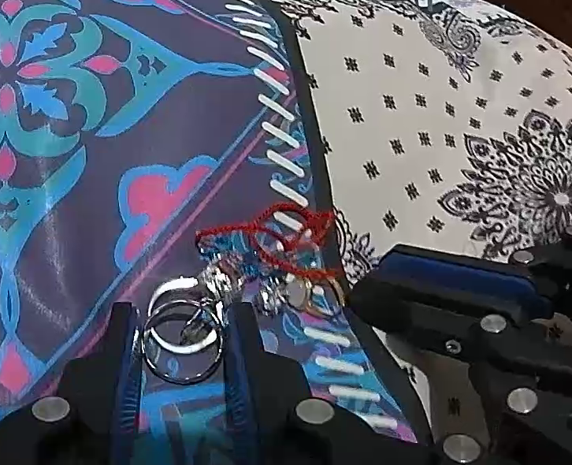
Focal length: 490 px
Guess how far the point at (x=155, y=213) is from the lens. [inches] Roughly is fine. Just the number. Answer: 5
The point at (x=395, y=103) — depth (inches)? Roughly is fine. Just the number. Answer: 8
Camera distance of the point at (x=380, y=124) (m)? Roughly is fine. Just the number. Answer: 0.19
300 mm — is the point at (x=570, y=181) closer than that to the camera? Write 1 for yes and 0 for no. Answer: 1
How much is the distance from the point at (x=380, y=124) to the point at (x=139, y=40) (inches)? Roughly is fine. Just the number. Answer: 4
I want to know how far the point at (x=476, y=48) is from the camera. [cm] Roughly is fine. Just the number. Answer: 24
